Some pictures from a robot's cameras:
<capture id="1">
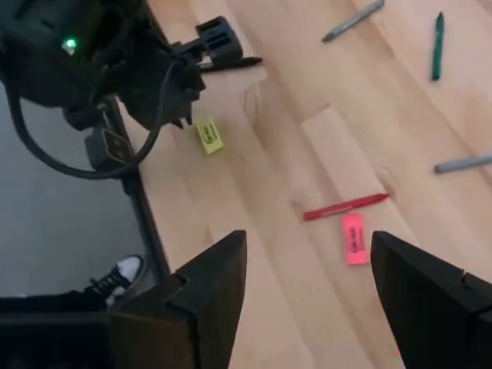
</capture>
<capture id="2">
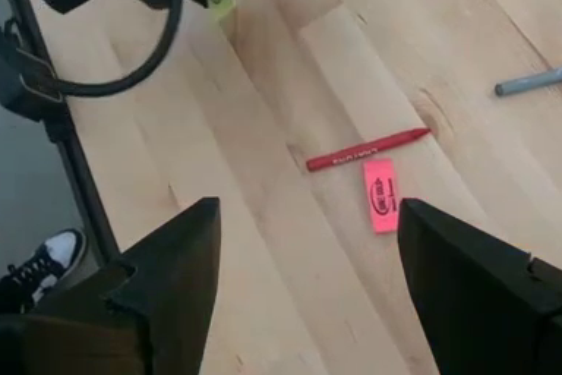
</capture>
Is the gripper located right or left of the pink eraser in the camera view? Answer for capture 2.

left

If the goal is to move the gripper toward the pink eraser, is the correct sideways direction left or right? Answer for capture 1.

right

